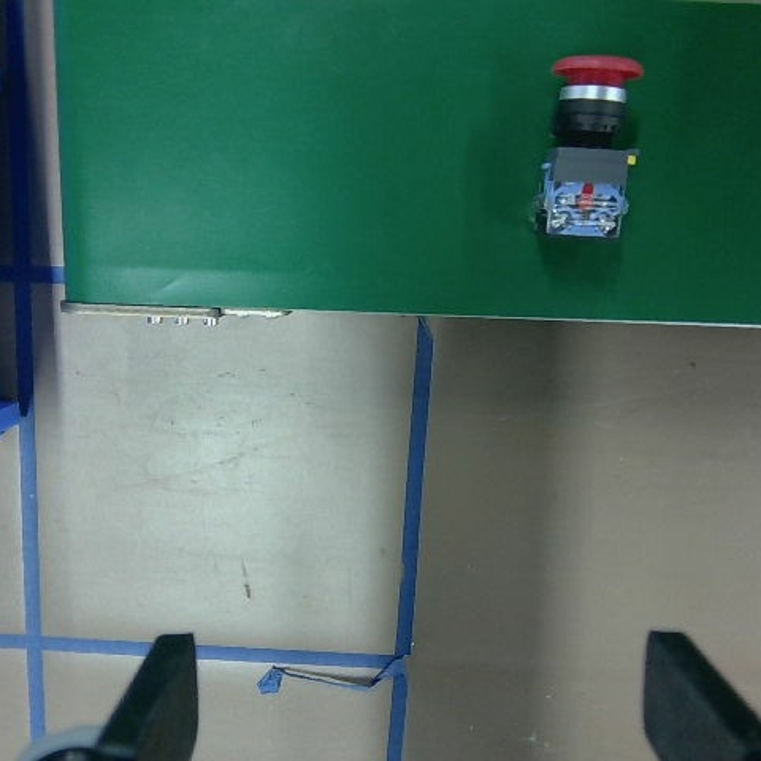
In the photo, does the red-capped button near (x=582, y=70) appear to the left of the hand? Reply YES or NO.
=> NO
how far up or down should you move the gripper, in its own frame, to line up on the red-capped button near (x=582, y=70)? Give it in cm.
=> 17.7 cm up
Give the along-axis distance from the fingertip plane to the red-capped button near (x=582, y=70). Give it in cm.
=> 19.0 cm
